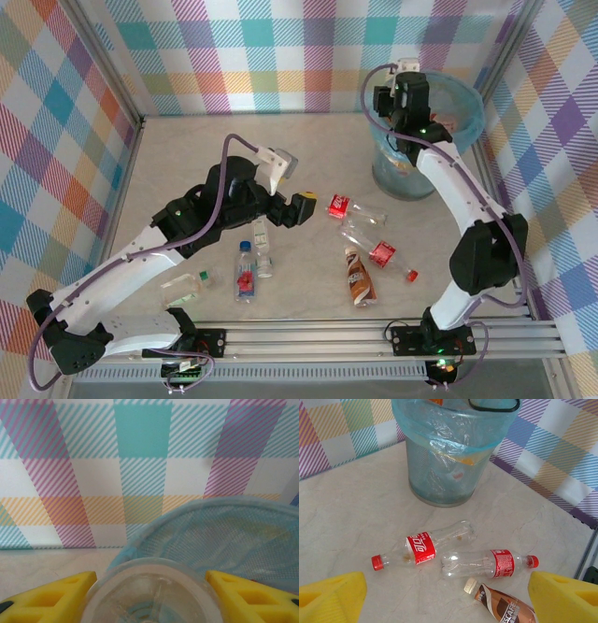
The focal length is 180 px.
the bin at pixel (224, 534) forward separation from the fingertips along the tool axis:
130 mm
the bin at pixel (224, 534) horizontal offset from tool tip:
Right 97 mm
